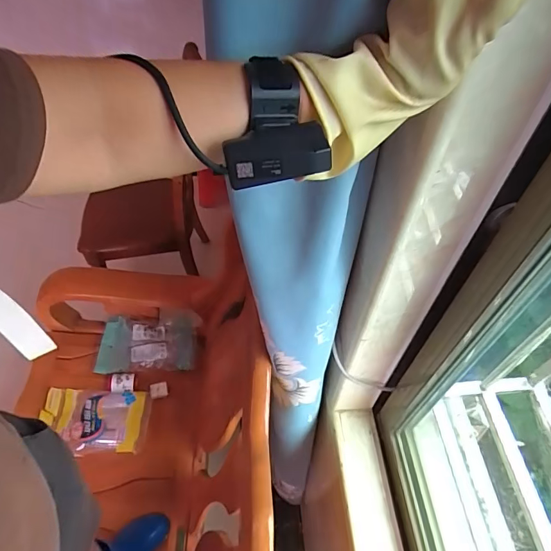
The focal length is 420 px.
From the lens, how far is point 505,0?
0.242 meters

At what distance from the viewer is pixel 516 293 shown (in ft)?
1.339

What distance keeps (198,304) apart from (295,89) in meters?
0.986

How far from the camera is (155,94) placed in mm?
264

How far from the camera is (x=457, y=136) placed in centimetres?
34.7

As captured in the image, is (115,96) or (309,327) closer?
(115,96)

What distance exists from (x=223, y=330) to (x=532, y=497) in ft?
2.627

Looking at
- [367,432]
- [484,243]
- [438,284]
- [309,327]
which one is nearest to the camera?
[484,243]

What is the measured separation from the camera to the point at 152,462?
1.187 meters

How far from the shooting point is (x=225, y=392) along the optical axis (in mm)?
1216

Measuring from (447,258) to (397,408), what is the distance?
38.6 centimetres

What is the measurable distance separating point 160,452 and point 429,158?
44.92 inches

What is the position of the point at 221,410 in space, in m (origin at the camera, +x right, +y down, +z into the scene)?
(-0.158, 0.395, 1.221)

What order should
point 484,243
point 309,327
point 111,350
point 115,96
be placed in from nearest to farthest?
point 115,96 → point 484,243 → point 309,327 → point 111,350

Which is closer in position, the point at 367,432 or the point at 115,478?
the point at 367,432

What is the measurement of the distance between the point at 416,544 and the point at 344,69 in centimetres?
72.0

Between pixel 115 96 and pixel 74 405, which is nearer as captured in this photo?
pixel 115 96

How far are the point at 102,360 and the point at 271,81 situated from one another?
1224mm

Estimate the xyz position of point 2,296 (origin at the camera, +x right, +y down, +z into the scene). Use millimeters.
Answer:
(-190, 14, 289)

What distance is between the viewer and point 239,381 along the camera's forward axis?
3.917ft

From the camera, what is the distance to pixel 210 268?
2.057m

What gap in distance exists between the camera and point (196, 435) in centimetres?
120.7

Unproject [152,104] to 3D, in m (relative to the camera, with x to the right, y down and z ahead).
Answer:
(-0.077, -0.108, 0.261)
